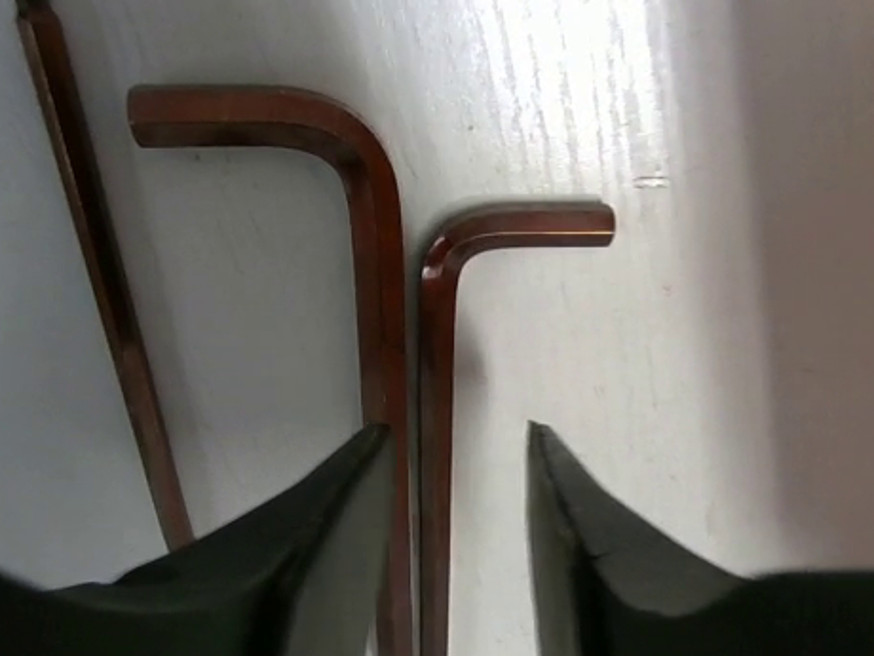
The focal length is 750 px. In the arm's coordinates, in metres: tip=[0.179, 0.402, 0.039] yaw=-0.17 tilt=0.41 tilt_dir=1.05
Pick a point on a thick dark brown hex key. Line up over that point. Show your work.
Thick dark brown hex key: pixel (42, 37)
Spot straight below the gripper: (446, 380)
Error right in the picture ≈ -0.067 m
Error up in the picture ≈ 0.074 m
Picture right, in the arm's axes = (cos(yaw), sin(yaw)) = (cos(-0.17), sin(-0.17)) = (0.986, -0.169)
Picture up, in the arm's axes = (-sin(yaw), cos(yaw)) = (0.169, 0.986)
Move = error right × picture right + error up × picture up = -0.067 × (0.986, -0.169) + 0.074 × (0.169, 0.986) = (-0.054, 0.084) m
Goal = tip + move = (0.179, 0.402) + (-0.054, 0.084) = (0.125, 0.486) m
Length of the move = √((-0.054)² + 0.084²) = 0.100 m
Already lined up (within 0.02 m)? 0.100 ≥ 0.02, so no
